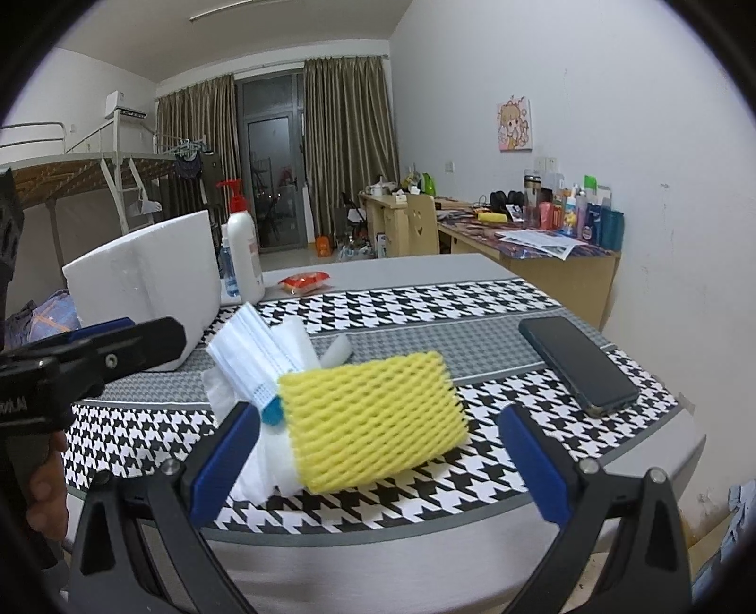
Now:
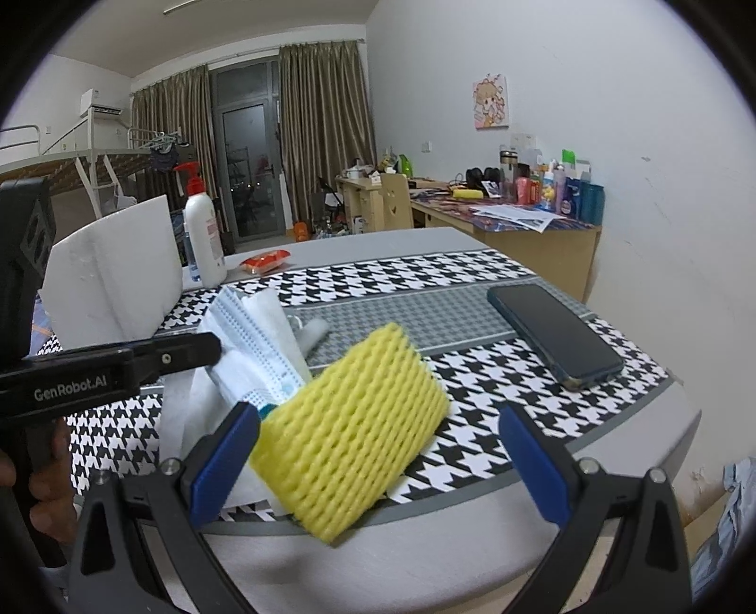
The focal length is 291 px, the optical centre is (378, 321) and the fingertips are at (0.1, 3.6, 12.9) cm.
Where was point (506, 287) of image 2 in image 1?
[535, 319]
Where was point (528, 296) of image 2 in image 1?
[555, 327]
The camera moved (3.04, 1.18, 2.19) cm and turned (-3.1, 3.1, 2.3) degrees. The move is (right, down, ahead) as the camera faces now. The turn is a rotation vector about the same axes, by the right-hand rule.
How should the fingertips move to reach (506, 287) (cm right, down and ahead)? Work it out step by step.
Same point in image 1: (535, 319)
Lens distortion: too large to triangulate
Depth by eye ≈ 31.2 cm
Right of the camera ≈ 14.8 cm
Down from the camera ≈ -4.0 cm
Offset = (right, down, depth) - fingertips = (14.8, -4.0, 31.2) - (0.1, 3.6, 12.9) = (14.7, -7.6, 18.3) cm
Between the fingers? no
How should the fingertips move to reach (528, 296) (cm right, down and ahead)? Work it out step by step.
Same point in image 1: (555, 327)
Lens distortion: too large to triangulate
Depth by eye ≈ 29.0 cm
Right of the camera ≈ 16.6 cm
Down from the camera ≈ -2.8 cm
Offset = (right, down, depth) - fingertips = (16.6, -2.8, 29.0) - (0.1, 3.6, 12.9) = (16.5, -6.4, 16.1) cm
Between the fingers? no
